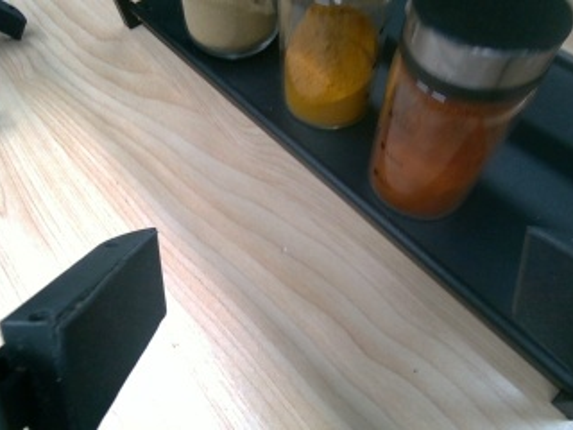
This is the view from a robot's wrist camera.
The Euclidean distance from the surface at x=92, y=90 to the surface at x=102, y=153 measures 64 millimetres.
The surface at x=464, y=63 lies at roughly 122 millimetres from the camera.
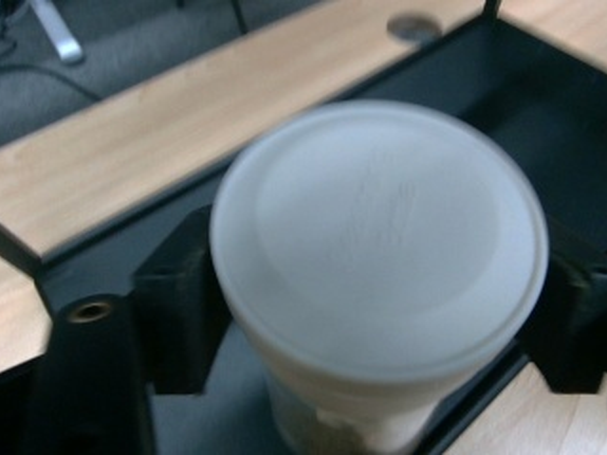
The Euclidean distance from the surface at x=306, y=237 to the surface at x=160, y=404 measures 151 millimetres.
The surface at x=110, y=93 lies at roughly 1716 millimetres from the camera.
